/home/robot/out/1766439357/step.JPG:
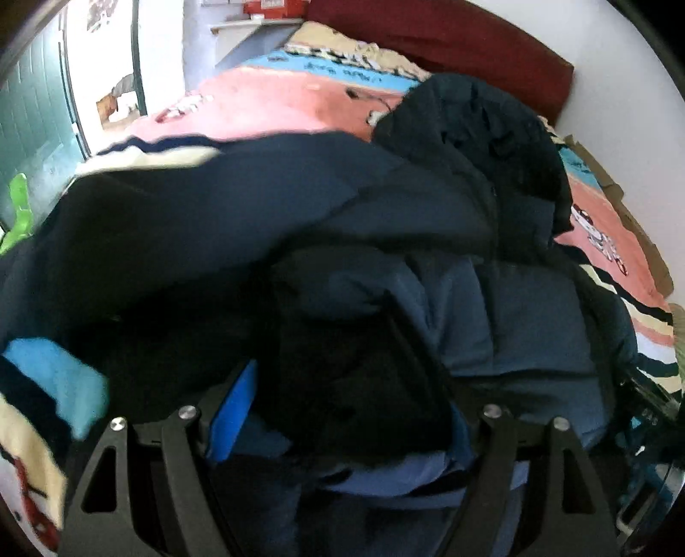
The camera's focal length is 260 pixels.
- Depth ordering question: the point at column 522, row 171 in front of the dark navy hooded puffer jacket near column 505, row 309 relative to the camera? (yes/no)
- No
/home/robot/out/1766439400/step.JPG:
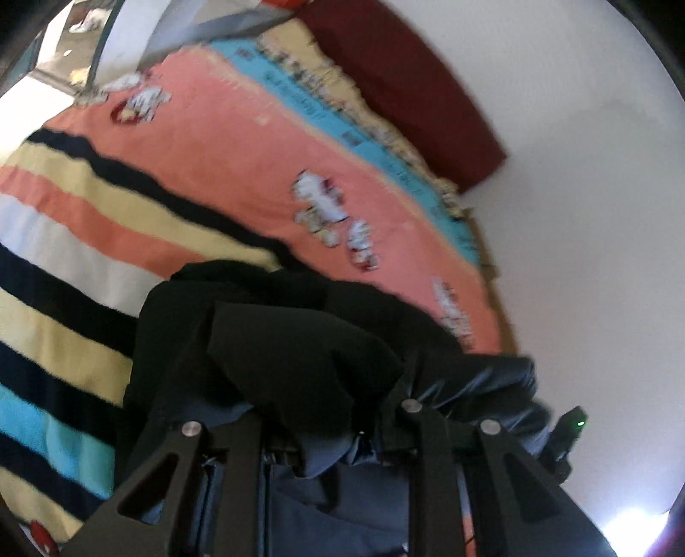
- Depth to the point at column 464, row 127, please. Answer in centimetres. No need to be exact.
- The point at column 464, row 127 sits about 116 cm away.
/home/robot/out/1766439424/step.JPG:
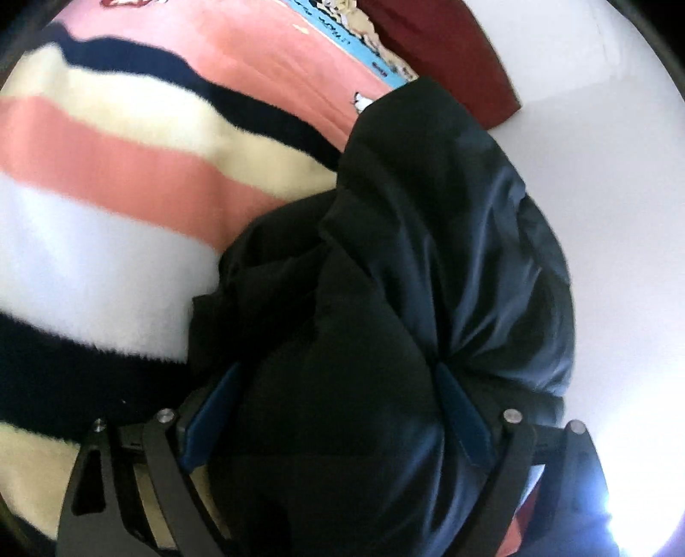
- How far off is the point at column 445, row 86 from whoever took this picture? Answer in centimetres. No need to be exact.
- Looks like 98 cm.
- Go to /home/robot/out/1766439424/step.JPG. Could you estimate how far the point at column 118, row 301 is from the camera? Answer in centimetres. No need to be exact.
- Close to 7 cm.
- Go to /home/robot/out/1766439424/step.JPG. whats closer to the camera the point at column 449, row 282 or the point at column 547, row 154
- The point at column 449, row 282, I think.
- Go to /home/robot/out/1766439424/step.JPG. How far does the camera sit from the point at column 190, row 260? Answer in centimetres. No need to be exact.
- Estimated at 9 cm.
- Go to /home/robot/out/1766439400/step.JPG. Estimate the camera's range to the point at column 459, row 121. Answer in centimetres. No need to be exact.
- The point at column 459, row 121 sits about 114 cm away.
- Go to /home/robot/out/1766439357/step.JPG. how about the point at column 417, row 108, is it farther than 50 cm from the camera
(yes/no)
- No
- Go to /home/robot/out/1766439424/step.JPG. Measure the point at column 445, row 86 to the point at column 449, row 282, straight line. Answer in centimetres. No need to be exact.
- Estimated: 146 cm.
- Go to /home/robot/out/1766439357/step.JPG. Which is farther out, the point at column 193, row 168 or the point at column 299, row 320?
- Looks like the point at column 193, row 168.
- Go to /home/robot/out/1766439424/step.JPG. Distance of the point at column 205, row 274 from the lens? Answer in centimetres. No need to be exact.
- The point at column 205, row 274 sits about 10 cm away.
